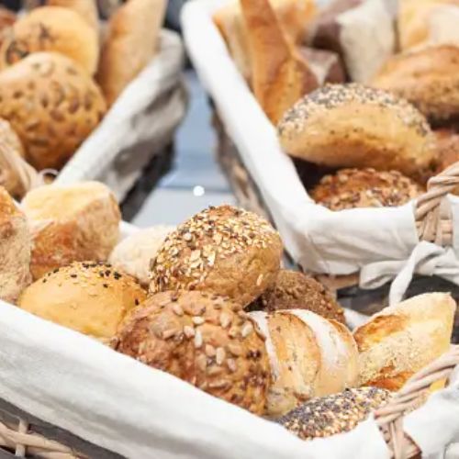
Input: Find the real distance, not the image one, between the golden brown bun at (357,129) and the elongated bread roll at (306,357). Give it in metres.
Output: 0.276 metres
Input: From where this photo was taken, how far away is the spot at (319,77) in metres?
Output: 1.283 metres
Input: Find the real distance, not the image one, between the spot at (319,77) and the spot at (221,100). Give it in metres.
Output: 0.090 metres
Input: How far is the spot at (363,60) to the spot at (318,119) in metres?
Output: 0.251 metres
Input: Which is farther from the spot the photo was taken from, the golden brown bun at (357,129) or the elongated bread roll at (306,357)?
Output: The golden brown bun
